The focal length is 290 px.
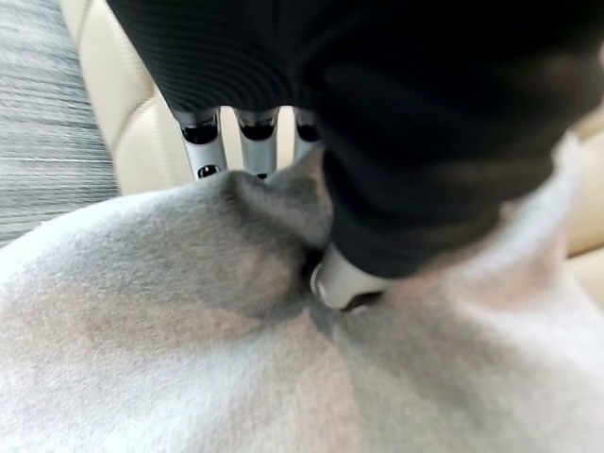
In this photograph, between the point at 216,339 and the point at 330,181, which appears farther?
the point at 216,339

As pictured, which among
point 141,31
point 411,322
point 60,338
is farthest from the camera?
point 411,322

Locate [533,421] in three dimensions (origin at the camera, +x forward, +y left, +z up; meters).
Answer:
(0.090, -0.069, -0.054)

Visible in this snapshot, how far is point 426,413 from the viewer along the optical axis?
3.66 inches

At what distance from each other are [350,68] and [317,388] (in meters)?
0.087

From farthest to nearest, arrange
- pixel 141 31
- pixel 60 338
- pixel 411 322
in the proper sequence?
1. pixel 411 322
2. pixel 60 338
3. pixel 141 31

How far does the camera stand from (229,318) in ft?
0.310

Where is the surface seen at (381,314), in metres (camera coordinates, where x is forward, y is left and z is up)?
(0.106, -0.027, -0.025)

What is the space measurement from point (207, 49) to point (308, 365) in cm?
9.0

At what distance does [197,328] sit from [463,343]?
8.7 centimetres

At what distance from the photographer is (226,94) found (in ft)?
0.253

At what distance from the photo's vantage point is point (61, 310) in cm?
8.1

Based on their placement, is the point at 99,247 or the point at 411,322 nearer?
the point at 99,247

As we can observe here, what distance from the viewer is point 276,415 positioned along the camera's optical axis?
0.087 m

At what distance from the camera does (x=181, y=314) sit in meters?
0.088

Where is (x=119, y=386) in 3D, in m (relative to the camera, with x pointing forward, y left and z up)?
(0.085, 0.053, -0.041)

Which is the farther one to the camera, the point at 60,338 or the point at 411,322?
the point at 411,322

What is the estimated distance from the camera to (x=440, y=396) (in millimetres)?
95

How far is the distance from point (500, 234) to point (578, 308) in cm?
4.2

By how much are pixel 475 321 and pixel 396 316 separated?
26 millimetres

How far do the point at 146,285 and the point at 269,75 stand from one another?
6.5 cm

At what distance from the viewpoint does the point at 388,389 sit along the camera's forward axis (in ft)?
0.314

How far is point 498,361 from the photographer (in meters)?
0.097
